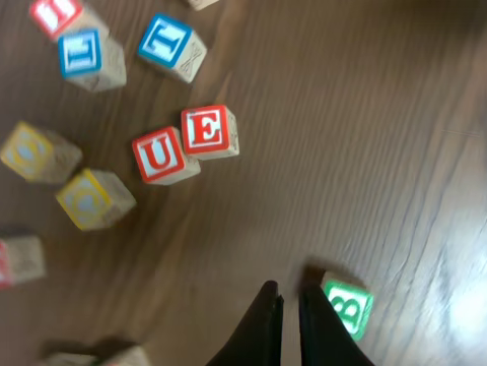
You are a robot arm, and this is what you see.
Poking the cow cube at <96, 199> so it moves toward the image's vertical centre line: left or right side?
1: left
2: right
1
If you covered the right half of this photo with your hand, would most of the cow cube at <96, 199> still be visible?
1: yes
2: no
1
Where, left or right, would the red-lettered cube at <63, 16> be in a left-right mirrored copy of the picture?
1: right
2: left
1
